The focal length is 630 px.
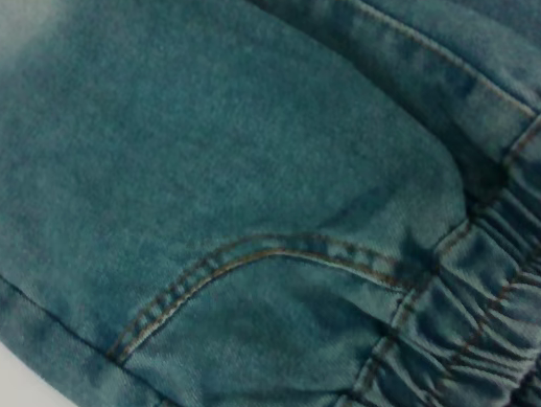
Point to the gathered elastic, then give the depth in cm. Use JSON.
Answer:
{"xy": [481, 385], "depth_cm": 21.2}

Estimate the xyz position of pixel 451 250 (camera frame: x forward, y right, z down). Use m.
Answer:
(0.222, 0.063, 0.016)

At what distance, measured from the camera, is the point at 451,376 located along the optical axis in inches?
8.45

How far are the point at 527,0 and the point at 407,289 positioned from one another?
125 millimetres

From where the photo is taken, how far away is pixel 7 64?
29.7 cm

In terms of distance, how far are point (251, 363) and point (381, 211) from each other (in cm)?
7.3

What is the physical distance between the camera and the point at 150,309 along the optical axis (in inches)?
9.70

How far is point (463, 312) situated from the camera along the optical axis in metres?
0.217

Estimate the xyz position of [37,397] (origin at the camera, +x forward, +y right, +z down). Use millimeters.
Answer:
(249, -92, 77)

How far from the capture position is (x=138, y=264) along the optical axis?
25.1cm

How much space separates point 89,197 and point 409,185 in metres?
0.131

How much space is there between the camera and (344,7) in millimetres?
255

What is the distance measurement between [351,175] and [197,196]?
0.202 ft

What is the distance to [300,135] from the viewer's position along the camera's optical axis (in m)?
0.250

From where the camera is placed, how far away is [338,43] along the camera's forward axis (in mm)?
257
